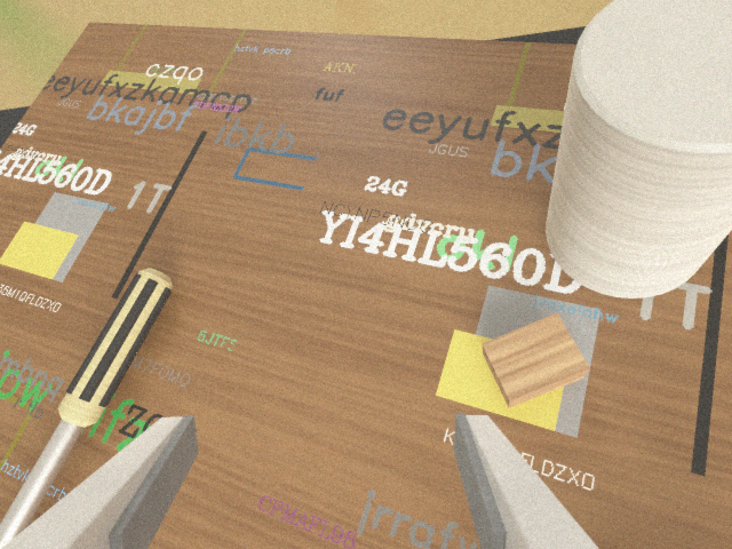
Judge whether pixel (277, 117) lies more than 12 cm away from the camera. yep
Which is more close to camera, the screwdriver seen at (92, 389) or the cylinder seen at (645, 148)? cylinder
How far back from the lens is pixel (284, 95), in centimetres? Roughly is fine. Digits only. 27
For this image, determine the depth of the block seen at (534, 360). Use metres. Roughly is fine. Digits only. 0.17
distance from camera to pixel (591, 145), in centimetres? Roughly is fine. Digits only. 13
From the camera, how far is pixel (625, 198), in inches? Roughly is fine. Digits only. 5
